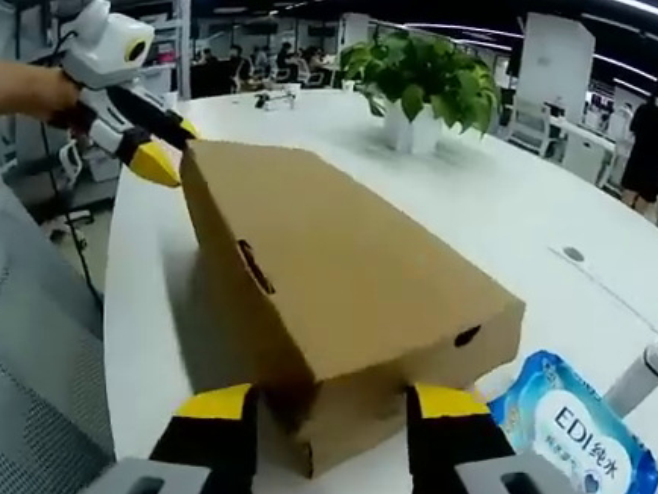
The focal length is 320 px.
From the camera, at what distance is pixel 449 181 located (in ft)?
1.930

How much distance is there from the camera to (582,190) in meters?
0.679

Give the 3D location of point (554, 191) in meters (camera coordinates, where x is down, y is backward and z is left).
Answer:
(-0.135, -0.626, -0.544)

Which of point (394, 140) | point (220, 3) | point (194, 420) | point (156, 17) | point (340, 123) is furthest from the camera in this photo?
point (220, 3)

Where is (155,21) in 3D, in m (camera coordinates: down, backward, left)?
(-2.376, -2.368, 1.828)

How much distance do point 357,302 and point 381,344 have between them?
0.021 meters

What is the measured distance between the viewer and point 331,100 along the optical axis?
1346mm

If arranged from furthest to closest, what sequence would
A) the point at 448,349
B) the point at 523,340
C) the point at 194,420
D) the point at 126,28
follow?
the point at 523,340 → the point at 126,28 → the point at 448,349 → the point at 194,420

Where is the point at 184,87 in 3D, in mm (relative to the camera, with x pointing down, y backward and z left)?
(-1081, -1803, 976)

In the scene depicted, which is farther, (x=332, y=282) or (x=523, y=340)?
(x=523, y=340)

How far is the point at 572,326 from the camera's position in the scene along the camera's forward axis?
271 millimetres

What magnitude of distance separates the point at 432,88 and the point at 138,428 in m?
0.709

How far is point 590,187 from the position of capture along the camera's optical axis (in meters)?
0.717

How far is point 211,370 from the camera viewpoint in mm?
225

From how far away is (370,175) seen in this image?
577 millimetres

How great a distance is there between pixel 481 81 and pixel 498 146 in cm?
41.0

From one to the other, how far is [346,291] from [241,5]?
728.9 cm

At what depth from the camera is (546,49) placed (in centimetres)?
362.7

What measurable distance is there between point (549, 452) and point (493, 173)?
2.162 ft

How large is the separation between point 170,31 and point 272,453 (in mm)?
2567

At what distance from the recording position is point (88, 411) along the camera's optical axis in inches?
7.20

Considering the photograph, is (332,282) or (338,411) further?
(332,282)

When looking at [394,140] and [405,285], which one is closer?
[405,285]
